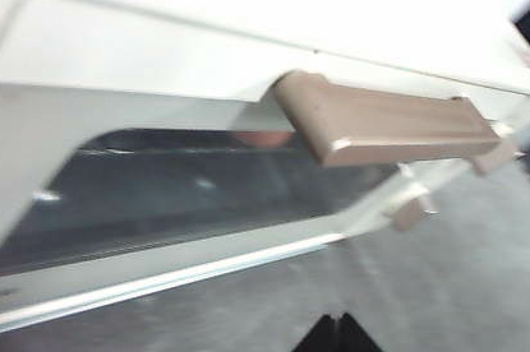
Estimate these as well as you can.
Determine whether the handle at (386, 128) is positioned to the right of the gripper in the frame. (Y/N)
Y
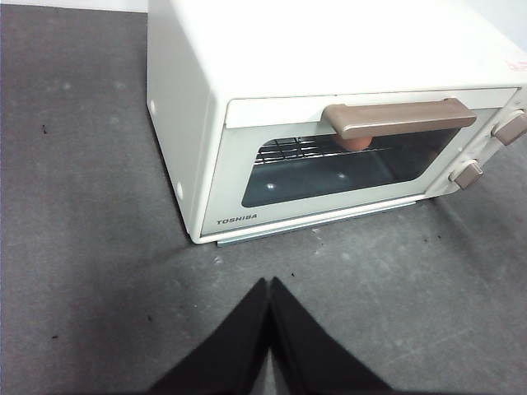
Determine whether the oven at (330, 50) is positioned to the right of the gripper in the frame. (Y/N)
Y
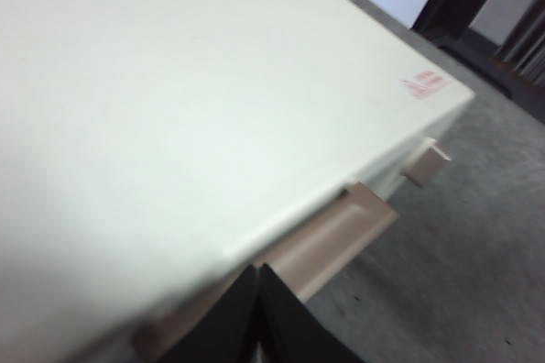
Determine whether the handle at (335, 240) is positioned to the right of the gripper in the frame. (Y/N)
Y
